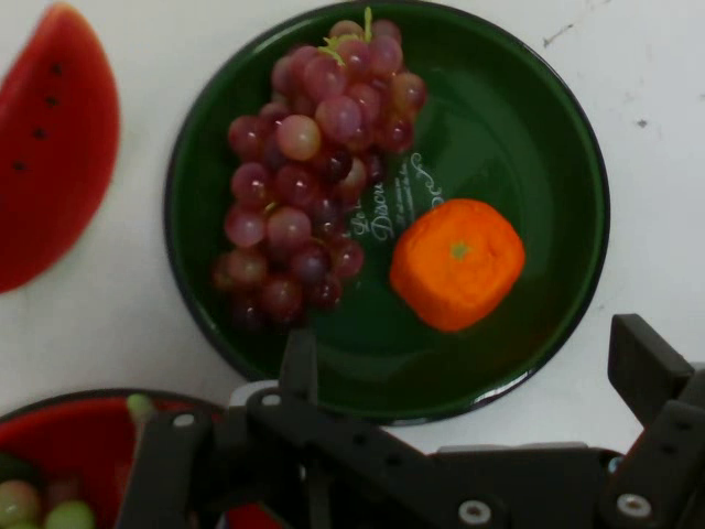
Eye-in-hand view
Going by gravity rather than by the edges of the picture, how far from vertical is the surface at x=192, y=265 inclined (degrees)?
38°

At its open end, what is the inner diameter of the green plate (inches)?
8.2 in

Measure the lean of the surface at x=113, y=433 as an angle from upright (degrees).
48°

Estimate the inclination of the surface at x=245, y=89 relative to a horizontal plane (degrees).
58°

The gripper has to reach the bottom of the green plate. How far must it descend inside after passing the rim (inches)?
1.3 in

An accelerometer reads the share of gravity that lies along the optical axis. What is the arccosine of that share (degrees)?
14°

